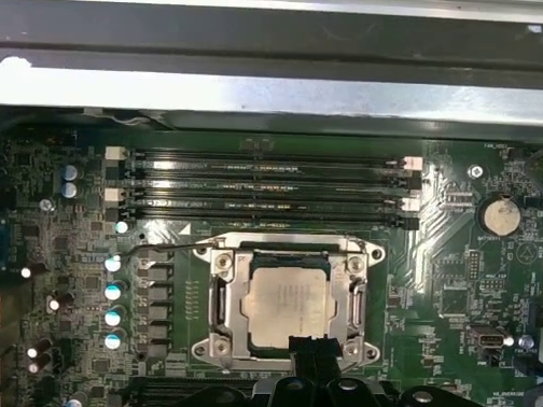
**Question:** How far is point 328,308 from me, looking through this camera?
**Answer:** ~22.9 cm.

**Question:** What distance is point 294,316 from the camera at?
**Answer:** ~22.8 cm.

**Question:** how far point 365,376 from point 535,327
**Answer:** ~10.0 cm.

**Question:** Along the viewing direction, how far away is point 365,376?
**Answer:** ~24.0 cm.

**Question:** What distance is there between point 430,32 and point 106,243?
**Answer:** ~20.5 cm.

**Question:** Tell me the distance between the camera and point 535,327.
**Answer:** ~23.3 cm.

